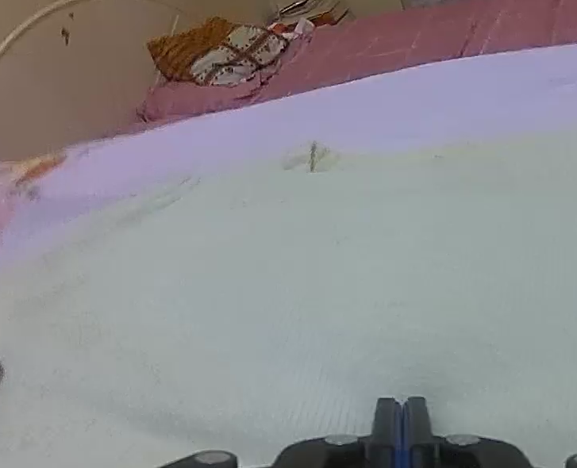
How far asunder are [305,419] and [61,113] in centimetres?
154.2

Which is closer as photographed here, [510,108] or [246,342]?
[246,342]

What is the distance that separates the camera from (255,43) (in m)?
1.899

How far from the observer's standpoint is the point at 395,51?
1.521m

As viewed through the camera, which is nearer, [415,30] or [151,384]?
[151,384]

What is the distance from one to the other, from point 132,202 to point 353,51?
1.443m

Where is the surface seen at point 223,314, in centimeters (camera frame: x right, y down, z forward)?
(-2.3, 2.8, 21.0)

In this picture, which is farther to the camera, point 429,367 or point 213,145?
point 213,145

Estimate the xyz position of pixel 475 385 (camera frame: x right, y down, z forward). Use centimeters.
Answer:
(4.6, 3.8, 14.0)

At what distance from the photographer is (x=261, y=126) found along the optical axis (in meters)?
0.387

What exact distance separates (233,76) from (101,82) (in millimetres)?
394

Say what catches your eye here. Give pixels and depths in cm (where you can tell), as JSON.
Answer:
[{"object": "cream headboard", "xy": [47, 9], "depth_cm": 147.8}, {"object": "cream knit garment", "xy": [501, 278]}]

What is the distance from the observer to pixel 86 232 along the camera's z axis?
36.7 cm

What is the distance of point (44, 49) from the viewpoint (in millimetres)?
1469

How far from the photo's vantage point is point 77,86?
5.123 feet

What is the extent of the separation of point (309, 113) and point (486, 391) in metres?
0.265

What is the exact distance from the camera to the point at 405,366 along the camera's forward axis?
0.510 ft

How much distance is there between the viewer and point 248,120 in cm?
40.7
